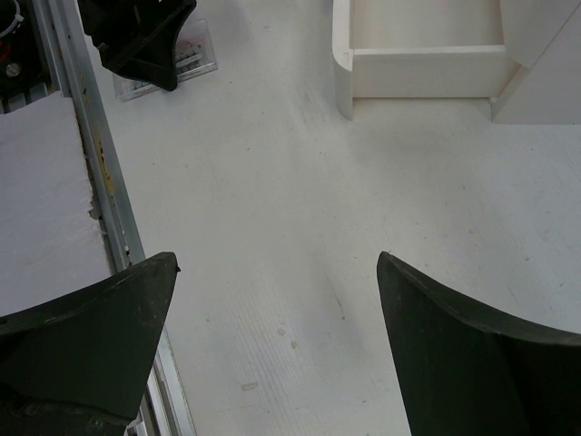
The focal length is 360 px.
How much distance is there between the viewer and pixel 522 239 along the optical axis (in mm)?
293

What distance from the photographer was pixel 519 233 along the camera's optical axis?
0.295 meters

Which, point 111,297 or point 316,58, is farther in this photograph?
point 316,58

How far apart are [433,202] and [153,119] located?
29.8 centimetres

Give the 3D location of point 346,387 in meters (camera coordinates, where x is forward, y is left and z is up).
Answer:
(0.290, -0.045, -0.134)

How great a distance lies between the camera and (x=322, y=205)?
329 mm

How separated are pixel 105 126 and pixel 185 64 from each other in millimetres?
113

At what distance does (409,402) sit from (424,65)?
0.258 meters

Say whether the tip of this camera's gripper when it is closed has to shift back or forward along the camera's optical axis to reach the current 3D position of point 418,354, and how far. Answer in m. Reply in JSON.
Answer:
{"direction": "back", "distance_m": 0.045}

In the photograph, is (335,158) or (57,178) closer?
(335,158)

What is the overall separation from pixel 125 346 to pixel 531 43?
291mm

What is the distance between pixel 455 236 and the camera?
0.994 feet

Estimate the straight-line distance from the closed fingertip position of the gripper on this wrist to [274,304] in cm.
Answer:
17.5

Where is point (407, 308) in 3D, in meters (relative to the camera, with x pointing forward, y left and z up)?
(0.114, -0.037, -0.027)

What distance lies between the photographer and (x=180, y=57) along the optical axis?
395 millimetres

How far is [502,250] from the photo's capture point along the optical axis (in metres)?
0.294

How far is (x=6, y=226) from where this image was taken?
379 mm

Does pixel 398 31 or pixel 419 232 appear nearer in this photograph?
pixel 419 232

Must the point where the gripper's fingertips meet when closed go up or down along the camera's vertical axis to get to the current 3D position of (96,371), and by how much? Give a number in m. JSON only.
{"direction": "down", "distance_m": 0.021}

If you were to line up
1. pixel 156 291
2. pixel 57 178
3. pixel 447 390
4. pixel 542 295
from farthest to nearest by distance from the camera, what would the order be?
pixel 57 178 → pixel 542 295 → pixel 156 291 → pixel 447 390

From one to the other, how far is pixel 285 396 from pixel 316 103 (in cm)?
27.3

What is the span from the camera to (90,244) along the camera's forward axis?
1.173 ft

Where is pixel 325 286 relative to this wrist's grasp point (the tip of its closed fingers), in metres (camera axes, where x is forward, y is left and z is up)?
(0.162, -0.037, -0.039)

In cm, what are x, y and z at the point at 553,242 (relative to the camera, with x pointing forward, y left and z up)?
(28.9, -21.6, -1.5)

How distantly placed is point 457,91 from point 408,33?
0.090 m

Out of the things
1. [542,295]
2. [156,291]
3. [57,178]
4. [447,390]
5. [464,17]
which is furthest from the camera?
[57,178]

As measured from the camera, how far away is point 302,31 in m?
0.377
